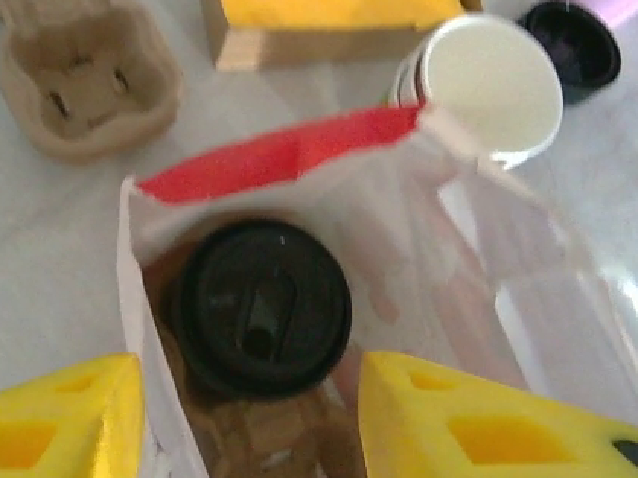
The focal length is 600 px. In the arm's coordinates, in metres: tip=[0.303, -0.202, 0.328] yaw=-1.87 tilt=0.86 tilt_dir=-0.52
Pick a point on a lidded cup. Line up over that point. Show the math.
Lidded cup: pixel (259, 305)
Going straight down, the gripper lands at: (129, 393)
Offset right in the picture ~ 0.050 m
Offset up in the picture ~ 0.037 m
Picture right, in the arm's axes = (cos(yaw), sin(yaw)) = (cos(-1.87), sin(-1.87)) = (-0.295, -0.956)
Picture up, in the arm's axes = (-sin(yaw), cos(yaw)) = (0.956, -0.295)
Move = offset right * picture right + offset up * picture up = 0.050 * (-0.295, -0.956) + 0.037 * (0.956, -0.295) = (0.021, -0.059) m
Goal = tip + move = (0.303, -0.202) + (0.021, -0.059) = (0.324, -0.261) m
Distance to move = sqrt(0.021**2 + (-0.059)**2) = 0.063 m
Lined up before moving (within 0.02 m)? 0.063 >= 0.02, so no
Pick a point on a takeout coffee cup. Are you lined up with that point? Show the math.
Takeout coffee cup: pixel (500, 81)
Going straight down, the gripper lands at: (129, 393)
Offset right in the picture ~ 0.187 m
Offset up in the picture ~ 0.162 m
Picture right, in the arm's axes = (cos(yaw), sin(yaw)) = (cos(-1.87), sin(-1.87)) = (-0.295, -0.956)
Picture up, in the arm's axes = (-sin(yaw), cos(yaw)) = (0.956, -0.295)
Move = offset right * picture right + offset up * picture up = 0.187 * (-0.295, -0.956) + 0.162 * (0.956, -0.295) = (0.100, -0.227) m
Goal = tip + move = (0.303, -0.202) + (0.100, -0.227) = (0.403, -0.429) m
Distance to move = sqrt(0.100**2 + (-0.227)**2) = 0.248 m
Lined up (within 0.02 m)? 0.248 >= 0.02, so no
